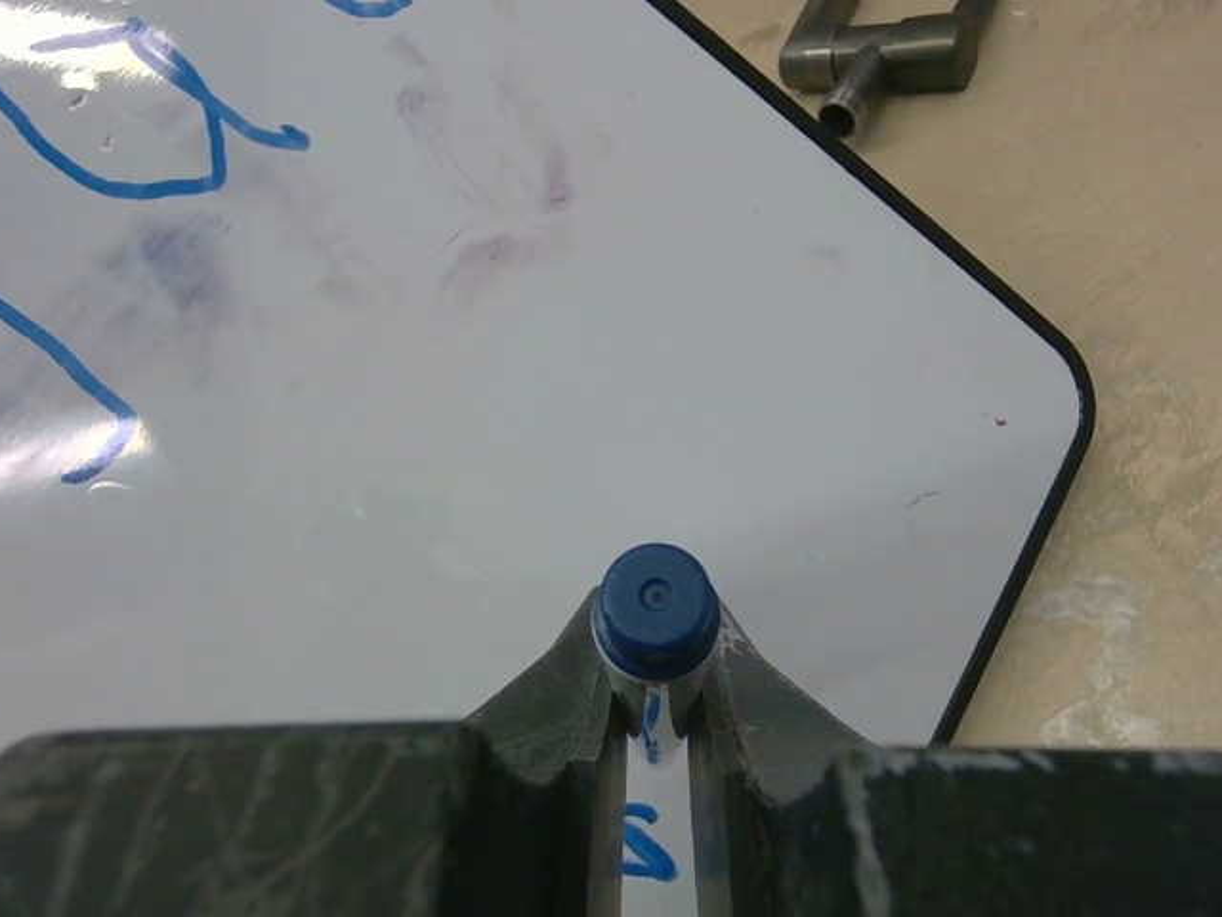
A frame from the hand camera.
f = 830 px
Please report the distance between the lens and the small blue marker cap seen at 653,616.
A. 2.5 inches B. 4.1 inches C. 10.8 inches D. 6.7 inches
B. 4.1 inches
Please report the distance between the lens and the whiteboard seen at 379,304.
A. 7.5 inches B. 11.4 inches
A. 7.5 inches
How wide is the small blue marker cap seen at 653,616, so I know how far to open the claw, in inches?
0.6 inches.
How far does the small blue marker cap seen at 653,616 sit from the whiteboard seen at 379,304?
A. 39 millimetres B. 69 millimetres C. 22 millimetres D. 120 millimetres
D. 120 millimetres
